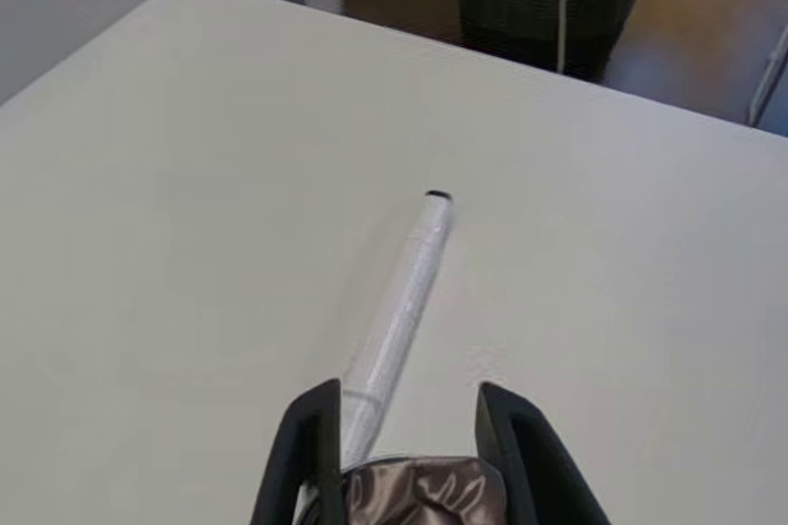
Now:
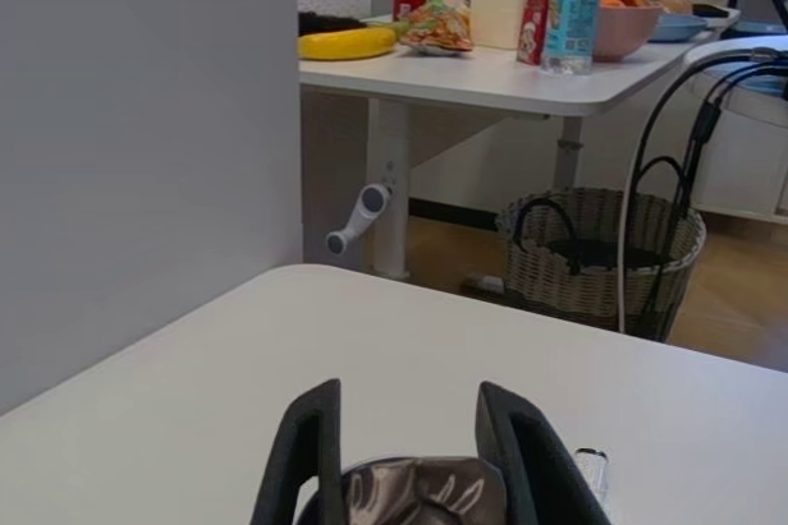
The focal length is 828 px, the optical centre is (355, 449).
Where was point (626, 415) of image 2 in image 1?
[488, 150]
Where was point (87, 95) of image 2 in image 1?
out of view
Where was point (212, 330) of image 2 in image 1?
[96, 65]
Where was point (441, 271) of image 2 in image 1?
out of view
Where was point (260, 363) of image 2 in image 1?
[143, 103]
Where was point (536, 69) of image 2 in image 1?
out of view
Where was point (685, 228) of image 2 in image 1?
out of view
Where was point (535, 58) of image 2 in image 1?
out of view
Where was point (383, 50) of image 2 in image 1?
out of view
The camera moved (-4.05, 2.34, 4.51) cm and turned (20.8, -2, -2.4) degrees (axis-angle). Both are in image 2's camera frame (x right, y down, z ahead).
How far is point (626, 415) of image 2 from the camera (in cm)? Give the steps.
Same point in image 1: (488, 150)
Lens distortion: small
Without the rotation = (488, 150) rotated by (-20.8, 2, 2.4) degrees = (515, 468)
Shift in x = 515 - 626 = -111 px
Pixels from centre = 515 - 355 = 160 px
Depth = (focal length × move right - pixels from centre × move ahead) / shift = (828 × (-4.05) - 160 × 4.51) / (-111) = (-3353.4 - 721.6) / (-111) = -4075 / (-111) = 36.7 cm
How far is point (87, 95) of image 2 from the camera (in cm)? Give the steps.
Same point in image 1: out of view, so can't triangulate
Estimated depth ≈ 34.9 cm
